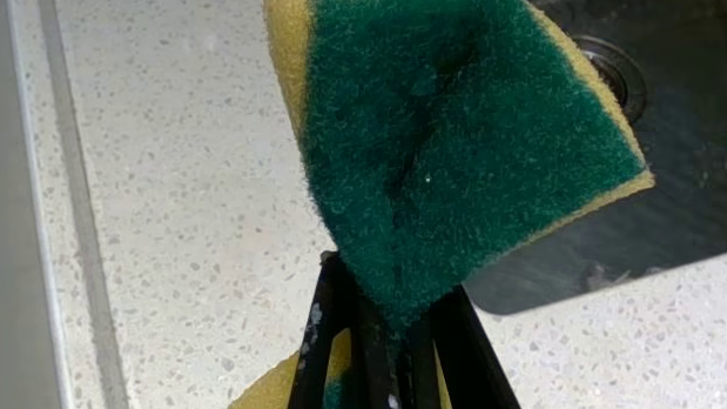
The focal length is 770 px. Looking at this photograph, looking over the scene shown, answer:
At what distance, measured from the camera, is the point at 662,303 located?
1.118 ft

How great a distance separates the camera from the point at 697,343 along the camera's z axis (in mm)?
330

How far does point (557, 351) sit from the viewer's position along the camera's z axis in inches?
12.89

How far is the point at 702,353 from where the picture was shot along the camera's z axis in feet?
1.076
